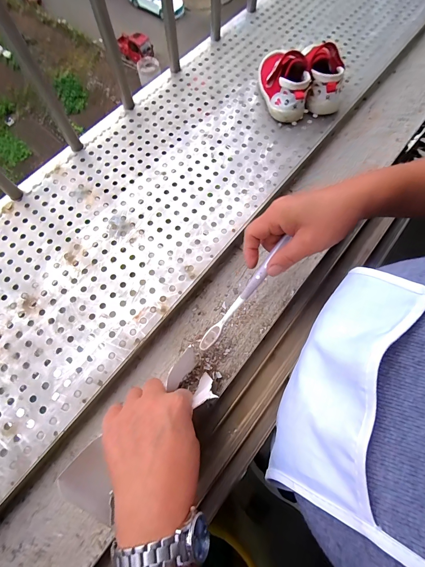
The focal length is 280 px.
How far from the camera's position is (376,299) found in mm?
219

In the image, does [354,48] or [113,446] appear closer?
[113,446]

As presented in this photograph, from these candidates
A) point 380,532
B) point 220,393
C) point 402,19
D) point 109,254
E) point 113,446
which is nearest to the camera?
point 380,532

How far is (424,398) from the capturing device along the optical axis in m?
0.17

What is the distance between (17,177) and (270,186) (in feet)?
1.76

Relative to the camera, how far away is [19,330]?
1.114ft

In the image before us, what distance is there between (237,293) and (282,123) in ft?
0.95

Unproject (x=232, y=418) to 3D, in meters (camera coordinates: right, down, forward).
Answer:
(0.023, 0.155, 0.318)

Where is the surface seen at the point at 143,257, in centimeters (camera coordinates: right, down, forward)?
(-9.2, -3.4, 36.9)

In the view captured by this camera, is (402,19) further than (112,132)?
Yes

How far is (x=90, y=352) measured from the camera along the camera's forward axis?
0.33 m

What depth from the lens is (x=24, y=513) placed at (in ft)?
0.97

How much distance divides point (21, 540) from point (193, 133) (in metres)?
0.56

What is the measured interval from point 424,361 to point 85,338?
33.1cm

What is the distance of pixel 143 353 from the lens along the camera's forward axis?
352 millimetres

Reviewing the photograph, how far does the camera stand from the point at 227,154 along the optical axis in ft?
1.40

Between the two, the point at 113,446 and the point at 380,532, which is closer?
the point at 380,532

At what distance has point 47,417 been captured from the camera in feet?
1.00

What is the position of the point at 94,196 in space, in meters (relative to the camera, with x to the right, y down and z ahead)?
(-0.173, -0.127, 0.404)

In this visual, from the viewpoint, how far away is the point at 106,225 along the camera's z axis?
1.268 feet

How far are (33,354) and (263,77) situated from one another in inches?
21.00

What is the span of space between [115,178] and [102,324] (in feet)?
0.72

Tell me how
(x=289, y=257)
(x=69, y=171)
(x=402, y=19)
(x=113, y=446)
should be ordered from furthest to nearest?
(x=402, y=19) > (x=69, y=171) > (x=289, y=257) > (x=113, y=446)
